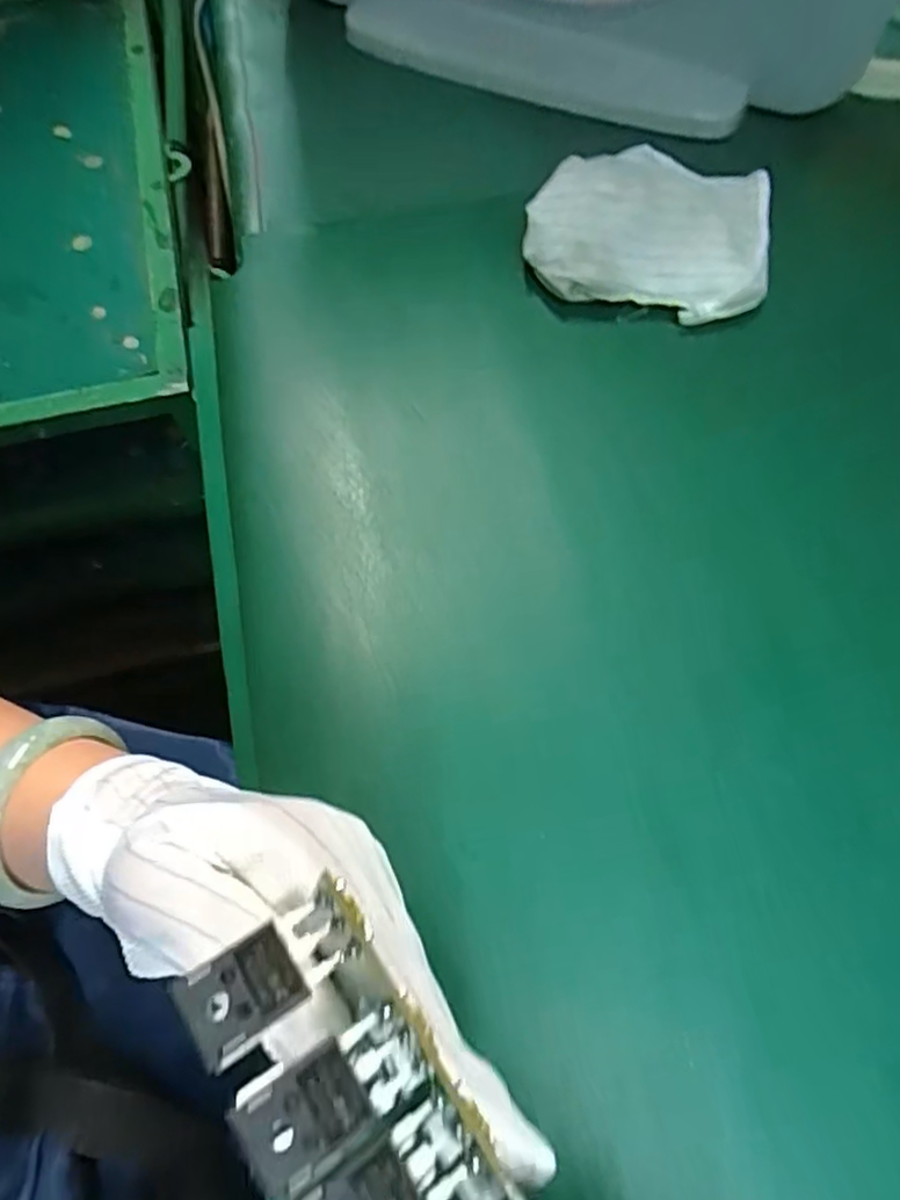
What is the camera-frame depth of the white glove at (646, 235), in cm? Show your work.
Opposite edges: (523, 235), (770, 235)
True span across the view ≈ 12.7 cm
Span in the image = 770 − 523 = 247 px
Focal length ≈ 730 px
Distance = focal length × true span ÷ span in the image = 730 × 12.7 ÷ 247 = 37.5 cm
